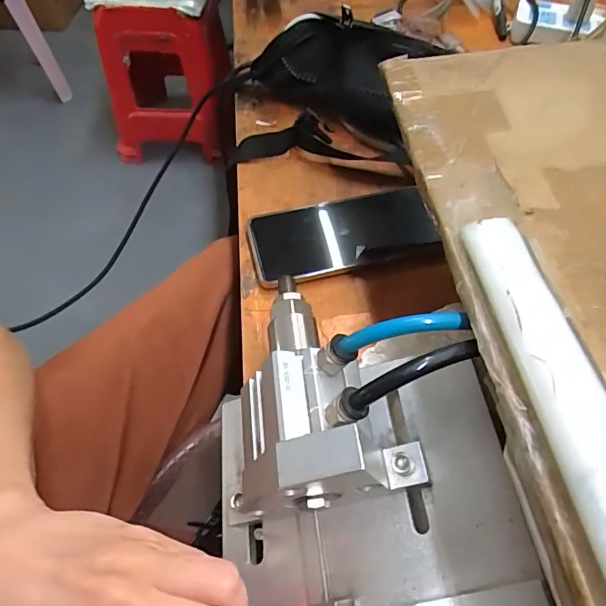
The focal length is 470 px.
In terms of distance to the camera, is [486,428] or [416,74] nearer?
[486,428]

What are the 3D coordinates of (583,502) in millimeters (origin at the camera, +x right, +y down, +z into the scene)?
(88, 62, 145)

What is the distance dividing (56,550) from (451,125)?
292 mm

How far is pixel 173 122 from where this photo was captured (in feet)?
5.01

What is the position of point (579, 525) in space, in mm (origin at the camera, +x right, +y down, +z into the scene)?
(88, 71, 147)

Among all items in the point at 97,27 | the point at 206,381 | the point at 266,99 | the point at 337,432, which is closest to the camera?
the point at 337,432

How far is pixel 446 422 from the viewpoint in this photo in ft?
0.83

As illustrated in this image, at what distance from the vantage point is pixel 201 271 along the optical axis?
484 mm

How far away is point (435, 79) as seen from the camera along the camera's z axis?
1.002ft

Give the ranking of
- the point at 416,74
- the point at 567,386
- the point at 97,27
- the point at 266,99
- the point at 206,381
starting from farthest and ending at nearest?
the point at 97,27 > the point at 266,99 > the point at 206,381 > the point at 416,74 > the point at 567,386

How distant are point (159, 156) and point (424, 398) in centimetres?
157.7

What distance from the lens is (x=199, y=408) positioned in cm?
47.2

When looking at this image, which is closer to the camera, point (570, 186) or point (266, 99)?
point (570, 186)

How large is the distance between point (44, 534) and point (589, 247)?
276 mm

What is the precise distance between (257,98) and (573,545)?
0.52m

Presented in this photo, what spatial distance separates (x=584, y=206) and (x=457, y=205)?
64mm

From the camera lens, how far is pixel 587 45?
12.67 inches

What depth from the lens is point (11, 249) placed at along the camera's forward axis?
7.054 feet

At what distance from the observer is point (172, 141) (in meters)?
1.56

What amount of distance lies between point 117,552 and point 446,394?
0.17 m

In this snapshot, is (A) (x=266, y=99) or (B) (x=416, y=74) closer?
(B) (x=416, y=74)

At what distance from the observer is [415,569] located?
0.742ft

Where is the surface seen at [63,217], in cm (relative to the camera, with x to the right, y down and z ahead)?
(-106.8, -38.4, 212.3)
